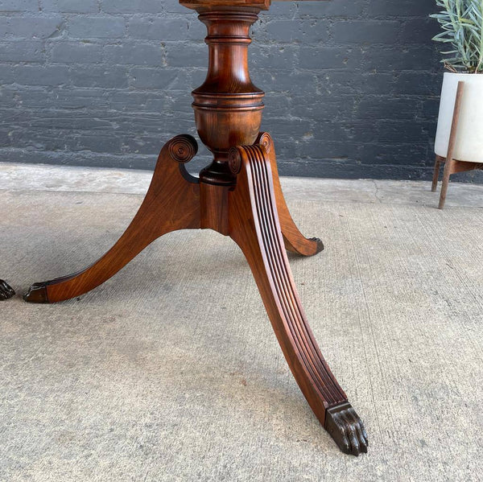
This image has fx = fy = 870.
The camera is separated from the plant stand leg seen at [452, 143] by 2.29 meters.
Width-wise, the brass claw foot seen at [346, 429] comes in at 0.05 meters.
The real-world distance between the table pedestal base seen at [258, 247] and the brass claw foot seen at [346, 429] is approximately 0.32 meters.
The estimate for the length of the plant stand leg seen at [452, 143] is 0.34 meters.
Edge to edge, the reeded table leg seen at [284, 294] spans 0.05 meters.
